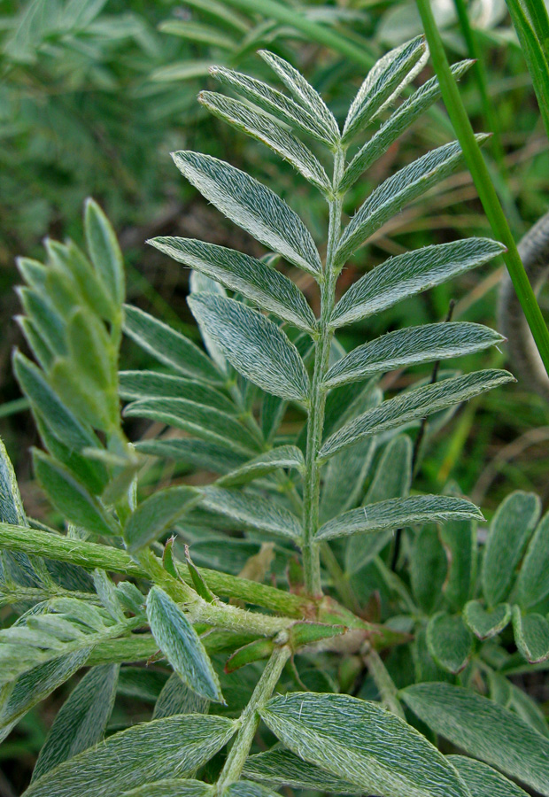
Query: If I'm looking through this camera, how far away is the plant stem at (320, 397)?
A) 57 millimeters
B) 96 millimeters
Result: B
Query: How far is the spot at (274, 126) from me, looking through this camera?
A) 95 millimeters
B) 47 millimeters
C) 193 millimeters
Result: A
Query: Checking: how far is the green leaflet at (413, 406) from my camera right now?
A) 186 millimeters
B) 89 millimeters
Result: B
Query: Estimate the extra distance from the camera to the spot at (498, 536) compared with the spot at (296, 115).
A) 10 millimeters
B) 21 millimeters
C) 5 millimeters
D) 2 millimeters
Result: B
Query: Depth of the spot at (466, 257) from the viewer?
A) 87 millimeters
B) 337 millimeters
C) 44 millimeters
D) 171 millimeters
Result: A
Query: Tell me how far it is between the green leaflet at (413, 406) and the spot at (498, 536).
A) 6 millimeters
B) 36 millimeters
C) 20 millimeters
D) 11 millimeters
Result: B
